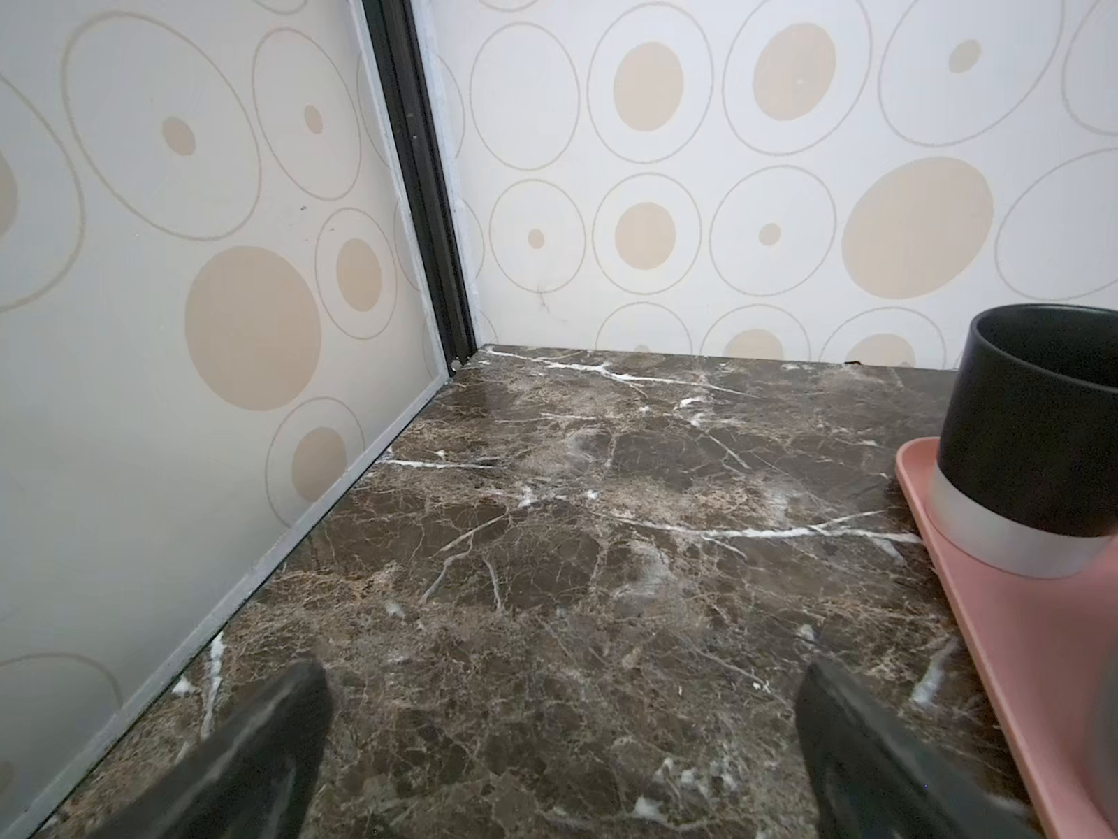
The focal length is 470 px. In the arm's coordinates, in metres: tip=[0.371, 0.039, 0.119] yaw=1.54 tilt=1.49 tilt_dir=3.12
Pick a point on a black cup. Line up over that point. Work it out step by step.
Black cup: pixel (1075, 427)
Going straight down, the gripper lands: below the picture
Error right in the picture ~ 0.202 m
Error up in the picture ~ 0.102 m
Picture right, in the arm's axes = (cos(yaw), sin(yaw)) = (cos(1.54), sin(1.54)) = (0.031, 1.000)
Picture up, in the arm's axes = (-sin(yaw), cos(yaw)) = (-1.000, 0.031)
Move = error right * picture right + error up * picture up = 0.202 * (0.031, 1.000) + 0.102 * (-1.000, 0.031) = (-0.096, 0.205) m
New position = tip + move = (0.371, 0.039) + (-0.096, 0.205) = (0.275, 0.244) m
Length of the move = sqrt((-0.096)**2 + 0.205**2) = 0.226 m
Already lined up (within 0.02 m)? 0.226 >= 0.02, so no
